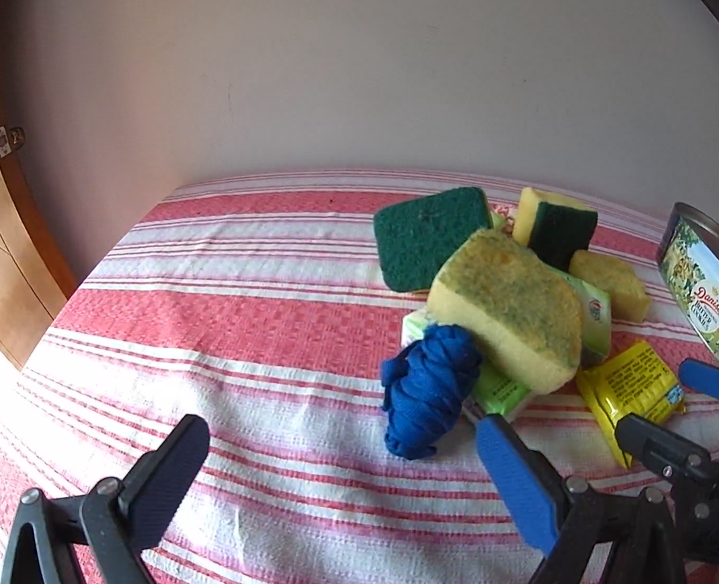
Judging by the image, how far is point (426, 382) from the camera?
0.11 meters

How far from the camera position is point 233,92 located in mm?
336

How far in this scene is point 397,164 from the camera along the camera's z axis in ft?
1.28

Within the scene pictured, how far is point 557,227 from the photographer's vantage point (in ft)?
0.63

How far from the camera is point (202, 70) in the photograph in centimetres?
31.3

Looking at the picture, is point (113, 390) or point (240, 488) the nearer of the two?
point (240, 488)

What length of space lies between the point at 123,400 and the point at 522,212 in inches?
11.30

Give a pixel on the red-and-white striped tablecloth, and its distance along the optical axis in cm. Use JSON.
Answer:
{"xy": [247, 334], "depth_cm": 18.2}

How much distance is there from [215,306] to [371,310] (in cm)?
10.5

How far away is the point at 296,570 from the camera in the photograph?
8.6 cm

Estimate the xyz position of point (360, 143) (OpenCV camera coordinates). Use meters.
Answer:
(0.003, -0.188, 0.377)

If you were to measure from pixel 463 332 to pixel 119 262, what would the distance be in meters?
0.32

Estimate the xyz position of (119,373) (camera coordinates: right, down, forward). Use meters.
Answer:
(-0.152, 0.048, 0.158)

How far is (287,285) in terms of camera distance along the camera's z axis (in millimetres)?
215

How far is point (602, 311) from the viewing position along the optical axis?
0.489ft

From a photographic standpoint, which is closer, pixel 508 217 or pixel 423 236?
pixel 423 236

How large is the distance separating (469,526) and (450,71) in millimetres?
415

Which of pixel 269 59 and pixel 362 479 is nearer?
pixel 362 479
